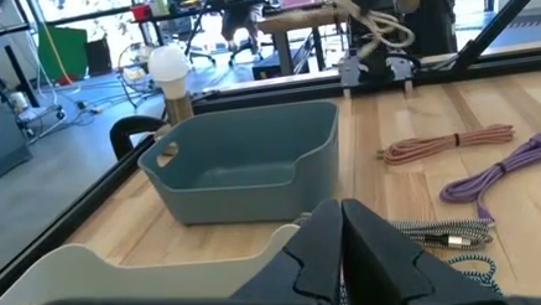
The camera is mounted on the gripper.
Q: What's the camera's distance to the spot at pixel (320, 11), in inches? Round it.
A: 74 in
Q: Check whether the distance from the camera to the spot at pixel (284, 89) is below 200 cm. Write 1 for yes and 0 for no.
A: 1
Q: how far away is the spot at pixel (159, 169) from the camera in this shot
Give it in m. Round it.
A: 0.46 m
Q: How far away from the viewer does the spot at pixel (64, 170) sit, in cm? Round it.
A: 317 cm
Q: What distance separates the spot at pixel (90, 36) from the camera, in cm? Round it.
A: 477 cm
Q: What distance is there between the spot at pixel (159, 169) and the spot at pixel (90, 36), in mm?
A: 4911 mm
